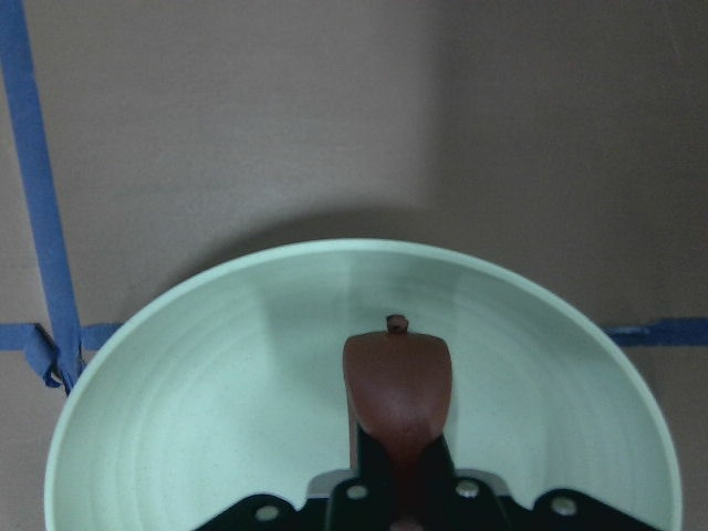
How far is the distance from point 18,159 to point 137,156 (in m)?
0.039

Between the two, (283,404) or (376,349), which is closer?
(376,349)

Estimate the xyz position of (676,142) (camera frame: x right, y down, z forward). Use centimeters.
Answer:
(9.7, -3.8, 15.6)

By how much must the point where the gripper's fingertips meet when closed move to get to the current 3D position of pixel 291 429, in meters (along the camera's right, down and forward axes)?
(-0.035, -0.002, 0.016)

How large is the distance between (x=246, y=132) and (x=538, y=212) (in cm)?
9.4

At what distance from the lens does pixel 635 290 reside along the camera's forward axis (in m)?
0.167

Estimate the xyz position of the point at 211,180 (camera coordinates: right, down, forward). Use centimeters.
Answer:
(-4.5, -2.7, 16.0)

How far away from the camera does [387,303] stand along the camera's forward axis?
0.155 m

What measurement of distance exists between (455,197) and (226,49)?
0.082 metres

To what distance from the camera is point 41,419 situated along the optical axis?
0.184 m

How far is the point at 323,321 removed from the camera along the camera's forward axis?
0.161 m

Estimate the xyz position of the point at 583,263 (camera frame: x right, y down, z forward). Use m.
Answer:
(0.073, -0.001, 0.166)

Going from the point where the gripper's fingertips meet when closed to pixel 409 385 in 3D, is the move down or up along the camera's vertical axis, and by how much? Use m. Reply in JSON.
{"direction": "up", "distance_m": 0.028}

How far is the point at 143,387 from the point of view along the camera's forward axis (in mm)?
162

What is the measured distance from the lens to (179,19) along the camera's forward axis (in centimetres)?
15.0

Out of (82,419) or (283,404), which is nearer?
(82,419)

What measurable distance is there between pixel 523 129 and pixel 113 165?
0.417 ft

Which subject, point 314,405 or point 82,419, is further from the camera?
point 314,405

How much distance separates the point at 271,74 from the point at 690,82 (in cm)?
12.4

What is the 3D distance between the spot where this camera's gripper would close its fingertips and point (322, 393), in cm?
3.1

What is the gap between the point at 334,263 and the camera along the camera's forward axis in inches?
5.61

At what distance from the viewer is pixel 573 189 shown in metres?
0.160

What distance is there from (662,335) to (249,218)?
0.142 meters

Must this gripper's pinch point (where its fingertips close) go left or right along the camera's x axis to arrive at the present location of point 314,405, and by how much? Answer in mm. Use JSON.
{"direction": "left", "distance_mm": 27}

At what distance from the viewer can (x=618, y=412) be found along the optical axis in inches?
6.24
